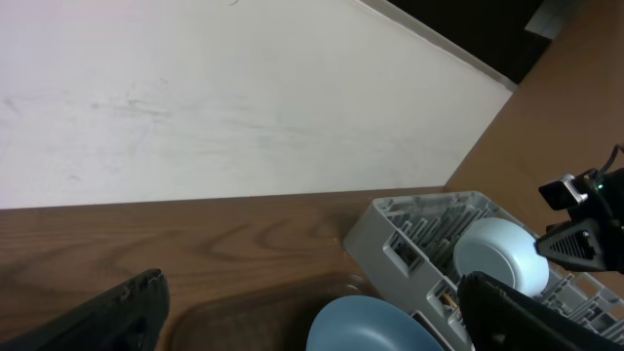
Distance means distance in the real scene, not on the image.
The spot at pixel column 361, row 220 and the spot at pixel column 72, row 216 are 41 centimeters apart.
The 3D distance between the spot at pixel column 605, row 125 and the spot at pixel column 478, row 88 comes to 32 centimeters.
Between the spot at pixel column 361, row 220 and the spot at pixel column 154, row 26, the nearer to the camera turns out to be the spot at pixel column 154, row 26.
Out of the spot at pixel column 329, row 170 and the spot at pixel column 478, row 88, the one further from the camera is the spot at pixel column 478, row 88.
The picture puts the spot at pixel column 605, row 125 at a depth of 78 centimeters.
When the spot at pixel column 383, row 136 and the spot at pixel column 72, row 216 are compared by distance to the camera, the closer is the spot at pixel column 72, row 216.
